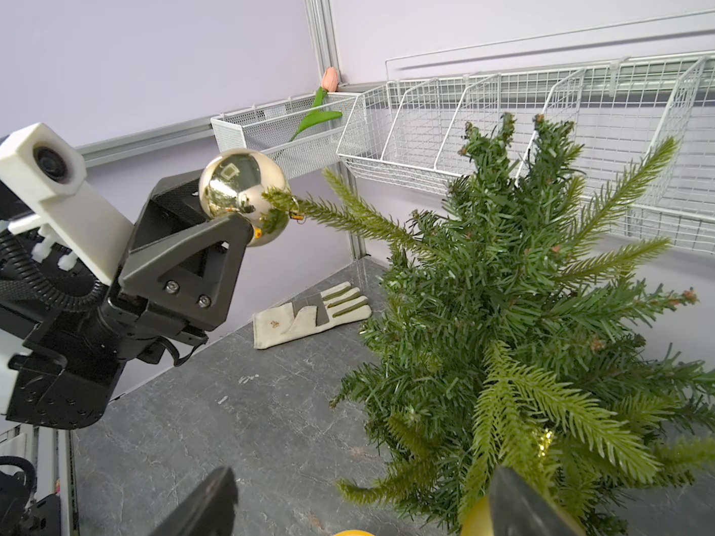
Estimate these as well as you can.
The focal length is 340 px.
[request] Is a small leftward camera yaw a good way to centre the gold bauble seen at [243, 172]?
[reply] yes
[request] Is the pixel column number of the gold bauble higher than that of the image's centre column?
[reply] no
